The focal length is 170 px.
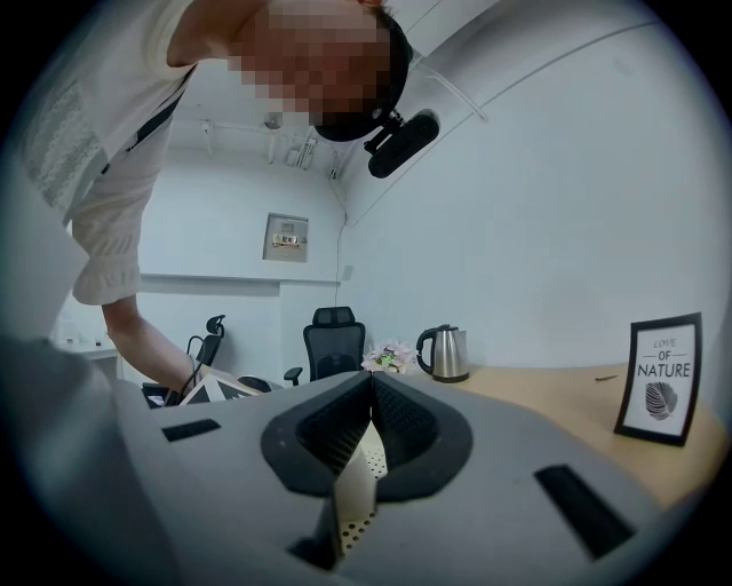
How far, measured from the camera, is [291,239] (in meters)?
1.763

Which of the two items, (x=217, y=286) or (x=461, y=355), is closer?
(x=461, y=355)

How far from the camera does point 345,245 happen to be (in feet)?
6.667

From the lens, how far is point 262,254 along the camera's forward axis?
5.170 feet

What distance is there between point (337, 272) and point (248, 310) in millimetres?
1034

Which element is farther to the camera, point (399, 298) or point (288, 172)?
point (288, 172)

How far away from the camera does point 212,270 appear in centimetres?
128.7

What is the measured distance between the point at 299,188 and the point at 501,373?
8.259ft

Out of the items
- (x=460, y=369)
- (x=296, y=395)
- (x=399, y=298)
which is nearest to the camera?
(x=296, y=395)

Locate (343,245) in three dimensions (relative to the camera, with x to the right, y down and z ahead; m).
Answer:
(-0.292, -0.513, 2.048)

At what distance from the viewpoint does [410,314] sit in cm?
117.4

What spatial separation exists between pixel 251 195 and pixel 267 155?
2.169 feet

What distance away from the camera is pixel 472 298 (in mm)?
808

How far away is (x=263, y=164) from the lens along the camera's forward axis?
5.524ft

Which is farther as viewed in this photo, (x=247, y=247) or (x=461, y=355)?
(x=247, y=247)

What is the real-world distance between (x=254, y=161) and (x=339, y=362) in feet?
8.068

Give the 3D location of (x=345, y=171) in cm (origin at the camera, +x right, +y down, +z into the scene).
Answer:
(-30.1, -160.9, 211.2)

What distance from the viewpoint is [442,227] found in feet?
3.168

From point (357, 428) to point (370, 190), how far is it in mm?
1897

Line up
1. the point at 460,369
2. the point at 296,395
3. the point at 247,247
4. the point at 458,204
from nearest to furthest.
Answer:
the point at 296,395
the point at 460,369
the point at 458,204
the point at 247,247

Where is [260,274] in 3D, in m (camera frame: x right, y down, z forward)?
(-1.058, -0.134, 1.537)

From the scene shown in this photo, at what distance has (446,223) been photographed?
0.937m

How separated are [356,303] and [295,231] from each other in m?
1.050
